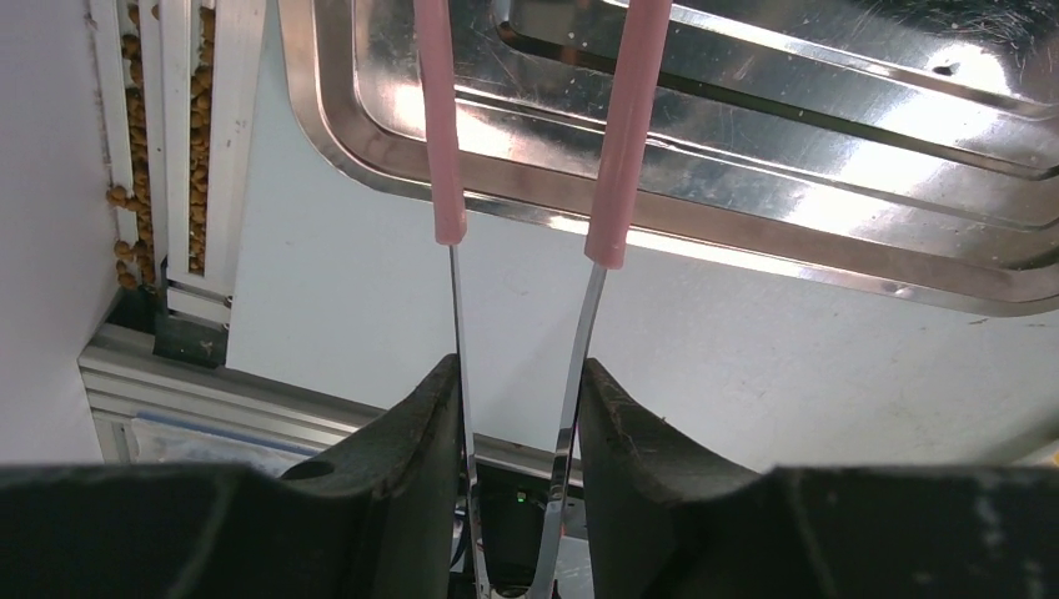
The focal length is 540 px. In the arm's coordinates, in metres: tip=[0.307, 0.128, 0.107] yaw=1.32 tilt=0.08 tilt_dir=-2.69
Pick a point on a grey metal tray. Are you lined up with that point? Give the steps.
Grey metal tray: at (851, 162)
Where the gripper would land: (537, 174)
Offset right in the picture ≈ 0.121 m
Offset up in the picture ≈ 0.008 m
Picture right, in the arm's axes = (cos(yaw), sin(yaw)) = (cos(1.32), sin(1.32)) = (0.248, 0.969)
Picture up, in the arm's axes = (-sin(yaw), cos(yaw)) = (-0.969, 0.248)
Move = offset right * picture right + offset up * picture up = 0.121 * (0.248, 0.969) + 0.008 * (-0.969, 0.248) = (0.022, 0.119) m
Goal = tip + move = (0.307, 0.128) + (0.022, 0.119) = (0.329, 0.247) m
Length of the move = sqrt(0.022^2 + 0.119^2) = 0.121 m
Lined up (within 0.02 m)? 0.121 >= 0.02, so no
